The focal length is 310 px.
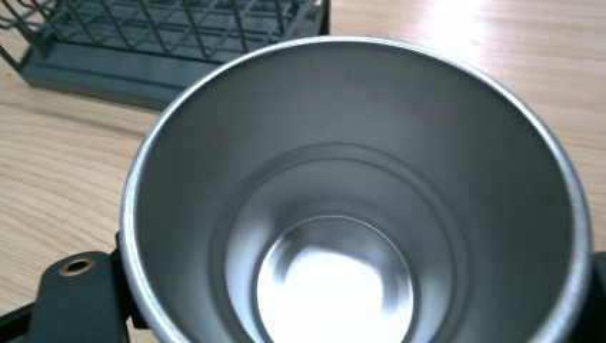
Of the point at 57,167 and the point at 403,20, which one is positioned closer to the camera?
the point at 57,167

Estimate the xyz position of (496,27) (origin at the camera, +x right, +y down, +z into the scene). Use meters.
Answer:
(0.157, -0.116, 0.249)

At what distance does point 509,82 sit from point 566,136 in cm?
5.3

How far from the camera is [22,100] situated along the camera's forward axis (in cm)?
24.5

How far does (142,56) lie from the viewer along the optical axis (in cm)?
22.4

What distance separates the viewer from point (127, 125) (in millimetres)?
216

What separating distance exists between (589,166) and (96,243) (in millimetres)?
269

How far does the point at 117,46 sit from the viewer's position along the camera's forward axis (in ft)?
0.746

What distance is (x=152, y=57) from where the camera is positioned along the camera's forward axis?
0.221 meters

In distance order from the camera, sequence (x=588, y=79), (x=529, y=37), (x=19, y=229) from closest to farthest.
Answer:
(x=19, y=229)
(x=588, y=79)
(x=529, y=37)

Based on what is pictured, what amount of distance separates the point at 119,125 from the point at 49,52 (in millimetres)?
98

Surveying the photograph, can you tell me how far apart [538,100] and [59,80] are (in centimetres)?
33.9

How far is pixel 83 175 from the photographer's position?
193mm

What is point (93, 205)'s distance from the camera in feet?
0.588

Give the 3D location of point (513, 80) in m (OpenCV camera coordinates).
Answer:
(0.145, -0.062, 0.211)

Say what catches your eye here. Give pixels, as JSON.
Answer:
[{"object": "rack", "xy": [163, 43]}, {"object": "stainless steel cup", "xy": [358, 207]}]

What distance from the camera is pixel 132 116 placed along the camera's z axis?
0.221 meters

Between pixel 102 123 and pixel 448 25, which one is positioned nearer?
pixel 102 123
